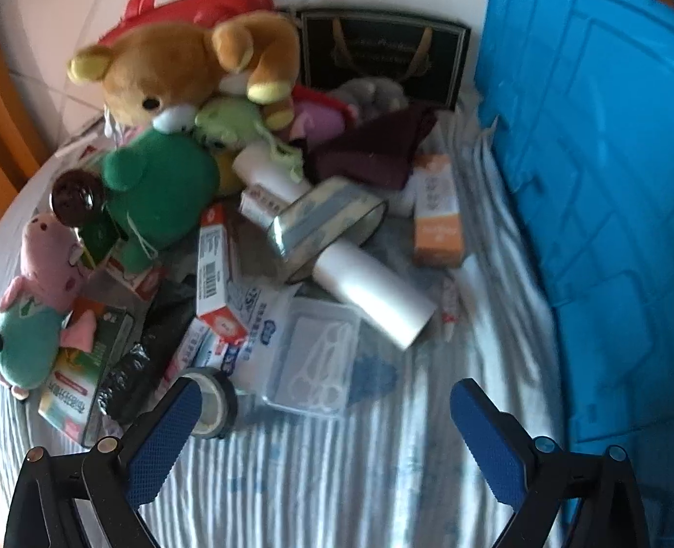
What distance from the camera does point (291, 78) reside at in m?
0.18

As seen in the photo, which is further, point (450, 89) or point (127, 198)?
point (450, 89)

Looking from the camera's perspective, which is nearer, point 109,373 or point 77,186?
point 77,186

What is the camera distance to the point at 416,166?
291 millimetres

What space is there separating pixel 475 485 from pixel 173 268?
1.044 feet

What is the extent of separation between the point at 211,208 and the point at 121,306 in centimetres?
12.9

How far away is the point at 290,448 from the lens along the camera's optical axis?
7.17 inches

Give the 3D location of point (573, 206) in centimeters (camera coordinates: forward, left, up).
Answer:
(14.6, -15.2, 4.6)

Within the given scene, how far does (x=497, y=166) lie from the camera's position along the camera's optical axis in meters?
0.30

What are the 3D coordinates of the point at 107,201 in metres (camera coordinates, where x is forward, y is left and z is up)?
(0.182, 0.179, 0.060)

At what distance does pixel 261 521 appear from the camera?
0.495 ft

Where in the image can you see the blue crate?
[625, 203]

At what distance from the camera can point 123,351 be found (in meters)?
0.21

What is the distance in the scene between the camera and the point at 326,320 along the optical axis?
227 mm

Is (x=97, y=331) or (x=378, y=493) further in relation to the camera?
(x=97, y=331)

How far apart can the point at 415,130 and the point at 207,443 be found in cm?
34.6

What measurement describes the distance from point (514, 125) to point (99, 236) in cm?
40.4

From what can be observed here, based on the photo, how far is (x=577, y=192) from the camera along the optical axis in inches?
5.48
